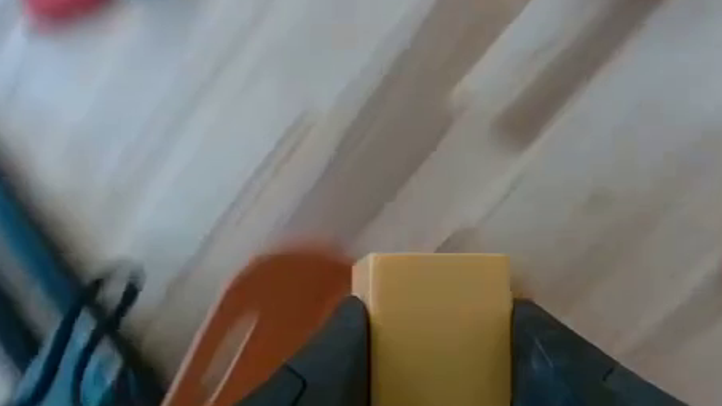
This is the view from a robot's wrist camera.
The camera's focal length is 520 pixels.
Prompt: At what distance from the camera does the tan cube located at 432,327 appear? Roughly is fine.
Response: 94 millimeters

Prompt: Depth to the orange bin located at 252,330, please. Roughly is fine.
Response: 208 millimeters

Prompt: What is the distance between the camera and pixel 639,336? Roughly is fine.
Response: 209 millimeters

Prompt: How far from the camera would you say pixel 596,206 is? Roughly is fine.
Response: 219 millimeters

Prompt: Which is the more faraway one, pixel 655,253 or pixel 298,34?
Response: pixel 298,34

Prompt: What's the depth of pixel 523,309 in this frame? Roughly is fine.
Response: 98 millimeters

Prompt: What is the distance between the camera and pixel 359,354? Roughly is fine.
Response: 85 millimeters

